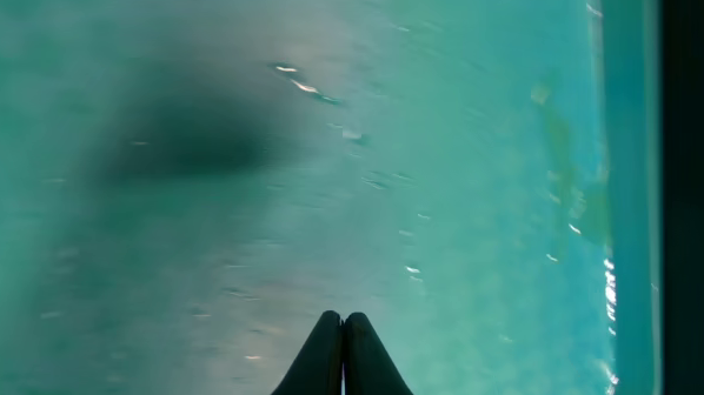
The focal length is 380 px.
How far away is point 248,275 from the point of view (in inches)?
5.68

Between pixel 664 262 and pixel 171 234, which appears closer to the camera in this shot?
pixel 171 234

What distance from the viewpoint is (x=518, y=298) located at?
183 mm

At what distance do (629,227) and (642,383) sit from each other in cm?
9.2

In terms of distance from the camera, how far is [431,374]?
17.8 centimetres

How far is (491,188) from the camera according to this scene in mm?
165

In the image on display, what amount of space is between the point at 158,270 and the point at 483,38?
0.150m

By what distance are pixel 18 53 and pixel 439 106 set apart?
0.458 ft

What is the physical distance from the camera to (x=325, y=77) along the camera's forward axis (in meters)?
0.136

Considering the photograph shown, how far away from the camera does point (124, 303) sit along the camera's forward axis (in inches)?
5.27

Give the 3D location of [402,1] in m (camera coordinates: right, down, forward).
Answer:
(0.018, -0.071, 0.137)

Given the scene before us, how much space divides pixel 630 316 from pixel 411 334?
0.122 meters

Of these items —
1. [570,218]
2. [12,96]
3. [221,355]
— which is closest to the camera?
[12,96]

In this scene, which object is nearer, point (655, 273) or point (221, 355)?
point (221, 355)

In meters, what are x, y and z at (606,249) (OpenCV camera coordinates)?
(0.127, 0.026, 0.191)

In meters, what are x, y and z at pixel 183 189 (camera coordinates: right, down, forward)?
(-0.059, -0.003, 0.131)

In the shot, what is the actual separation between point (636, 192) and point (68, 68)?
234 mm

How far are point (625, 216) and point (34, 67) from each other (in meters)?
0.244

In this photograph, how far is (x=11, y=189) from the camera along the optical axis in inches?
4.62

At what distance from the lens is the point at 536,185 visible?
171 millimetres

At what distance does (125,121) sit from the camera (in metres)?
0.122

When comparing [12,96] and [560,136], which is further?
[560,136]

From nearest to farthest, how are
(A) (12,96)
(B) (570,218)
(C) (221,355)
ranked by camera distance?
(A) (12,96) < (C) (221,355) < (B) (570,218)
